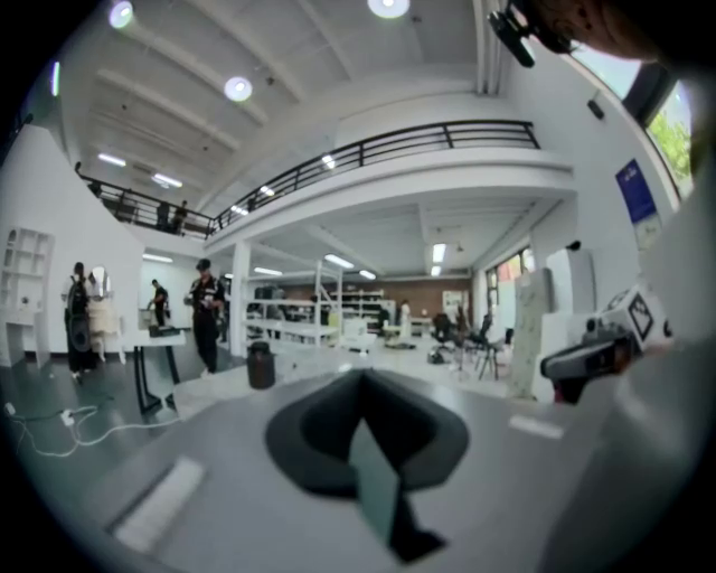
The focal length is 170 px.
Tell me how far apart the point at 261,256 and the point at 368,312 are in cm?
418.0

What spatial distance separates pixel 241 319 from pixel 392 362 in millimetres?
3435

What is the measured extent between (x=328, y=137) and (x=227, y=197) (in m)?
5.077

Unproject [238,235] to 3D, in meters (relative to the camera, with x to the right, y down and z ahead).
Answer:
(-2.491, -1.078, 2.952)

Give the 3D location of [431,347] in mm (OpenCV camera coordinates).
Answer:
(2234, 1872, 4867)

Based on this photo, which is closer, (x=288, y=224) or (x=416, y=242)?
(x=288, y=224)

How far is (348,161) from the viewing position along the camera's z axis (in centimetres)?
225.2

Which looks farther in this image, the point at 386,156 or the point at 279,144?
the point at 279,144

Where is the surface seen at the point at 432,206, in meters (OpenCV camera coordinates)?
(1.121, -1.258, 2.333)

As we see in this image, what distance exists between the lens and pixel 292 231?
10.751 feet

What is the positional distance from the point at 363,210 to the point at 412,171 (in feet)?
2.517

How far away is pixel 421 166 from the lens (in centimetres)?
153.9

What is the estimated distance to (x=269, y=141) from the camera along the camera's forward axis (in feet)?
10.453

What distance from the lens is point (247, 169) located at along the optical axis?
363.3 centimetres

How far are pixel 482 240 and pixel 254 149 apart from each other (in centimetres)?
638.0

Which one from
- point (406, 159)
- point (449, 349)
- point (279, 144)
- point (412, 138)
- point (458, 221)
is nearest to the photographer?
point (406, 159)

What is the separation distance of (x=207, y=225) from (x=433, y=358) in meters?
7.565

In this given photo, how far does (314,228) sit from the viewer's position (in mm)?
2971

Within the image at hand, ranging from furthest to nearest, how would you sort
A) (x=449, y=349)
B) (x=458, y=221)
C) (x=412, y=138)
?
1. (x=449, y=349)
2. (x=458, y=221)
3. (x=412, y=138)

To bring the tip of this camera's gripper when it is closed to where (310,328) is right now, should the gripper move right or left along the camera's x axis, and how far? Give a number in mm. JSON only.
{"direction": "left", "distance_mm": 777}

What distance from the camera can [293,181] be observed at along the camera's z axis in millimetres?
2766

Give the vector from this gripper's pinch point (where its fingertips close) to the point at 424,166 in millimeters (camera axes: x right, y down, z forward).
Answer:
(696, -1378, 1420)

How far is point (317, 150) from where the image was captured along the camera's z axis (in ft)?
14.136

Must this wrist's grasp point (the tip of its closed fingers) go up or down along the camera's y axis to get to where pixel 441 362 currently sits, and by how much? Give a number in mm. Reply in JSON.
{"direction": "down", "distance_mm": 1679}

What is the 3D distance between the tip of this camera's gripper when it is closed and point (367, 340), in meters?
2.965

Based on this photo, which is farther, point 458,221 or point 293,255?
point 293,255

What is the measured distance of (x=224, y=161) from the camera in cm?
414.0
